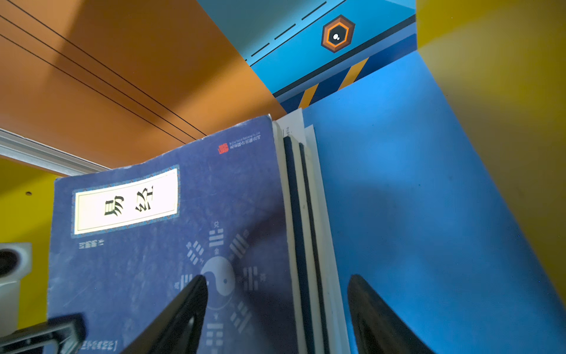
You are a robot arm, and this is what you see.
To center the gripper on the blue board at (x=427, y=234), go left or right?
right
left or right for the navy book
left
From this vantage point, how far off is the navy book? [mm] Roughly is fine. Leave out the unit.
139
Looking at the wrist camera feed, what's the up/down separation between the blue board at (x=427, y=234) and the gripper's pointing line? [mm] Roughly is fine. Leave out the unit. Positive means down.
-6
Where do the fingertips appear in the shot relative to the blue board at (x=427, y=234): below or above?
below
